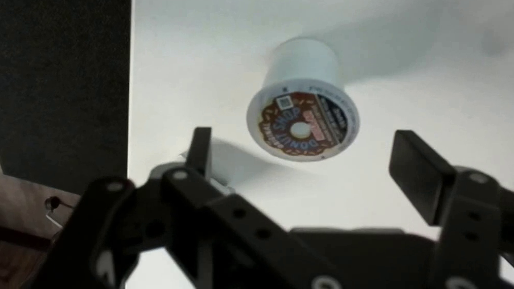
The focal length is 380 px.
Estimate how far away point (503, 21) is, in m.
0.168
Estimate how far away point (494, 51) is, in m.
0.177
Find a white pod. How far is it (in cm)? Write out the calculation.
Position in the image: (302, 114)
Edge pixels: (247, 122), (341, 87)
Span in pixels = √((341 - 247)² + (122 - 87)²) = 100 px
Real span ≈ 4.4 cm
Distance from the camera = focal length × real span / span in pixels = 380 × 4.4 / 100 = 16.7 cm
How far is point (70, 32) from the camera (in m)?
1.345
